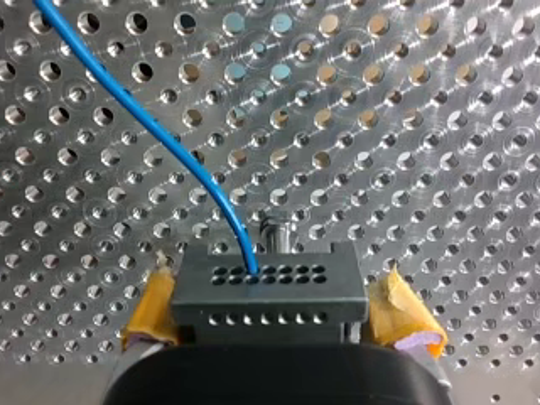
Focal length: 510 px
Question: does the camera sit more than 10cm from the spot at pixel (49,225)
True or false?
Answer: True

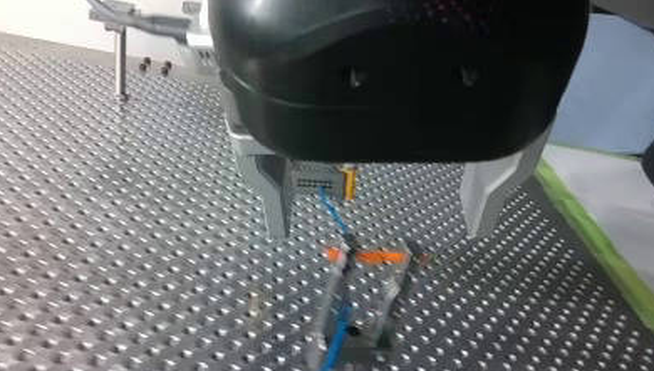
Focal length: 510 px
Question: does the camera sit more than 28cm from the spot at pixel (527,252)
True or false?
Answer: True

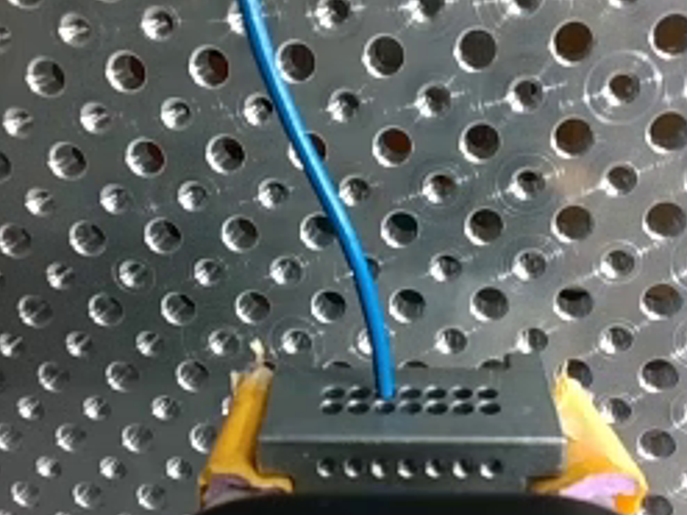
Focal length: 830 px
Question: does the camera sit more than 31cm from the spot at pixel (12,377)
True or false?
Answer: False

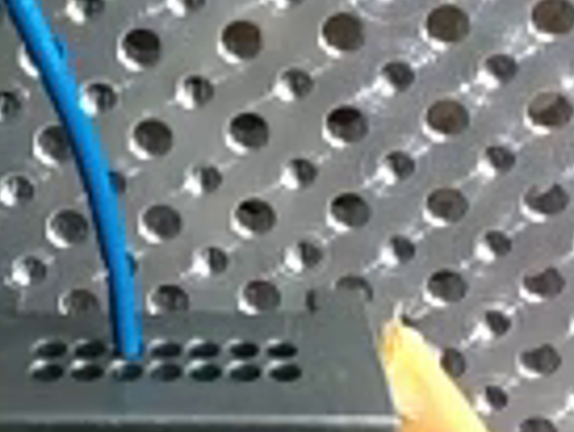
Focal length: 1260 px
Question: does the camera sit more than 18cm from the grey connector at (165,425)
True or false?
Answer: False

